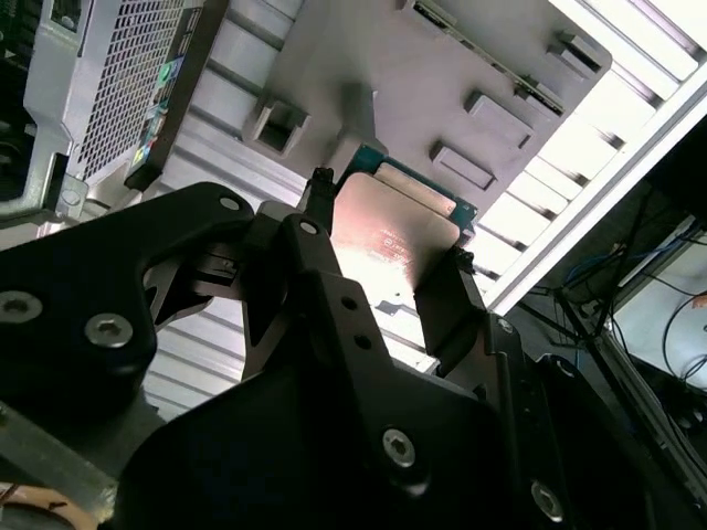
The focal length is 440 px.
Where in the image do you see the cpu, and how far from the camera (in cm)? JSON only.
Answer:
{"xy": [394, 234], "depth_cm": 14.3}

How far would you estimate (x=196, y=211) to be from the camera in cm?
9.7

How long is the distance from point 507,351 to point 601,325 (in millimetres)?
1208

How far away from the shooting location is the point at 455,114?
348 mm

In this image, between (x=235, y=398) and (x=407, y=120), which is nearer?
(x=235, y=398)

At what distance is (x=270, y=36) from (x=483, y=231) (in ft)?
0.815

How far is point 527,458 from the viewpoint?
0.237 ft

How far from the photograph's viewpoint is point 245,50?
0.332 metres

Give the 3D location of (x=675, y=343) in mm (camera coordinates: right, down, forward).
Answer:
(1067, 267, 1428)

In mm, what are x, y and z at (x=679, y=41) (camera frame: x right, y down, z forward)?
(245, -165, 323)

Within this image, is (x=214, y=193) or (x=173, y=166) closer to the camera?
(x=214, y=193)

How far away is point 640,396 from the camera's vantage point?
3.487 feet

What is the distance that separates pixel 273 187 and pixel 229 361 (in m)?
0.231

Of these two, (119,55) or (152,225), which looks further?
(119,55)

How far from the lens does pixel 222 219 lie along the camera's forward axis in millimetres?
99

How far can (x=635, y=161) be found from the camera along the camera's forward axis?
14.79 inches

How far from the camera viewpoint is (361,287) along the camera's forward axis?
9.3cm
